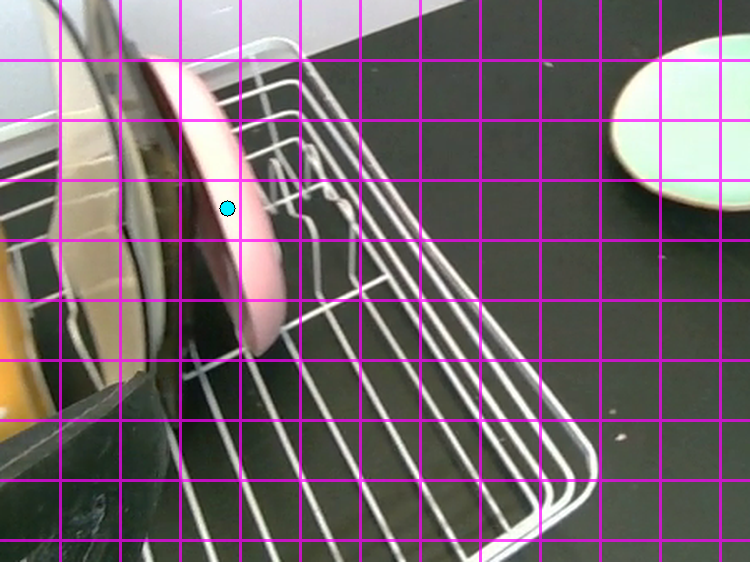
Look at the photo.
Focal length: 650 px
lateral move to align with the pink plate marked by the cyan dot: Left by 12.3 cm
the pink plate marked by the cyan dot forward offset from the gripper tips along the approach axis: 22.2 cm
